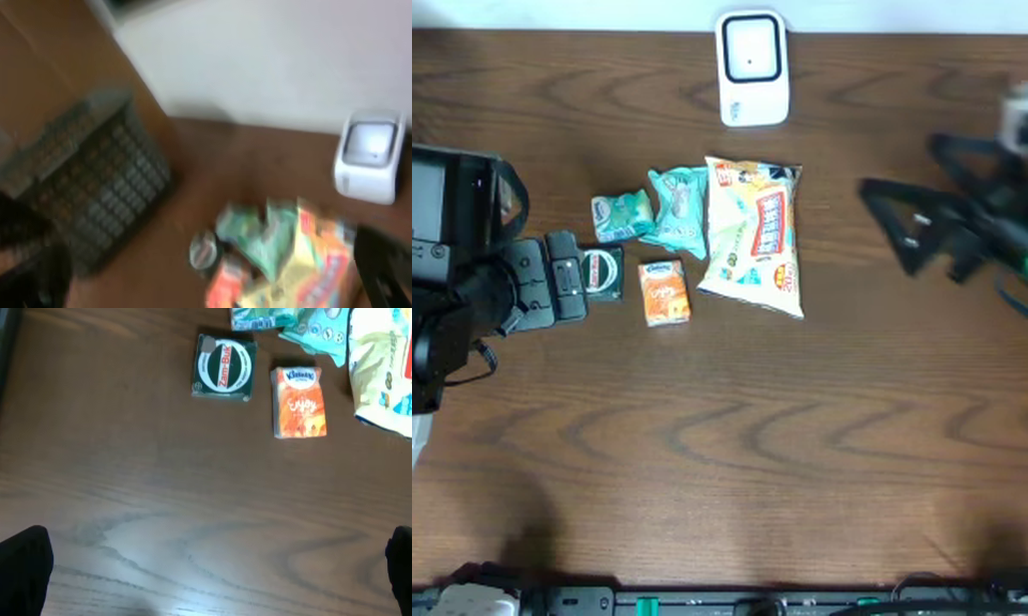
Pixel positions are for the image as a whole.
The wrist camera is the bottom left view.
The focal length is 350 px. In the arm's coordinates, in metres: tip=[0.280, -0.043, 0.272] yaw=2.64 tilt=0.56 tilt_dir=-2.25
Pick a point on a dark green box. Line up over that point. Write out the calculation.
Dark green box: at (224, 367)
Spot straight below the gripper: (186, 479)
Offset right in the picture ≈ 0.036 m
Offset up in the picture ≈ 0.117 m
Picture right, in the arm's axes = (cos(yaw), sin(yaw)) = (cos(2.64), sin(2.64)) = (-0.877, 0.481)
Picture up, in the arm's axes = (-sin(yaw), cos(yaw)) = (-0.481, -0.877)
Move = offset right · picture right + offset up · picture up = 0.036 · (-0.877, 0.481) + 0.117 · (-0.481, -0.877) = (-0.088, -0.085) m
Goal = tip + move = (0.280, -0.043) + (-0.088, -0.085) = (0.192, -0.128) m
Distance to move = √((-0.088)² + (-0.085)²) = 0.122 m
Already lined up (within 0.02 m)? 0.122 ≥ 0.02, so no
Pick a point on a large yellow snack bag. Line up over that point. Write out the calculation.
Large yellow snack bag: at (407, 343)
Spot straight below the gripper: (186, 479)
Offset right in the picture ≈ 0.240 m
Offset up in the picture ≈ 0.150 m
Picture right, in the arm's axes = (cos(yaw), sin(yaw)) = (cos(2.64), sin(2.64)) = (-0.877, 0.481)
Picture up, in the arm's axes = (-sin(yaw), cos(yaw)) = (-0.481, -0.877)
Move = offset right · picture right + offset up · picture up = 0.240 · (-0.877, 0.481) + 0.150 · (-0.481, -0.877) = (-0.283, -0.016) m
Goal = tip + move = (0.280, -0.043) + (-0.283, -0.016) = (-0.003, -0.059) m
Distance to move = √((-0.283)² + (-0.016)²) = 0.283 m
Already lined up (within 0.02 m)? 0.283 ≥ 0.02, so no
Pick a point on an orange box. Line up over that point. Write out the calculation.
Orange box: at (299, 402)
Spot straight below the gripper: (186, 479)
Offset right in the picture ≈ 0.113 m
Offset up in the picture ≈ 0.080 m
Picture right, in the arm's axes = (cos(yaw), sin(yaw)) = (cos(2.64), sin(2.64)) = (-0.877, 0.481)
Picture up, in the arm's axes = (-sin(yaw), cos(yaw)) = (-0.481, -0.877)
Move = offset right · picture right + offset up · picture up = 0.113 · (-0.877, 0.481) + 0.080 · (-0.481, -0.877) = (-0.138, -0.016) m
Goal = tip + move = (0.280, -0.043) + (-0.138, -0.016) = (0.142, -0.059) m
Distance to move = √((-0.138)² + (-0.016)²) = 0.139 m
Already lined up (within 0.02 m)? 0.139 ≥ 0.02, so no
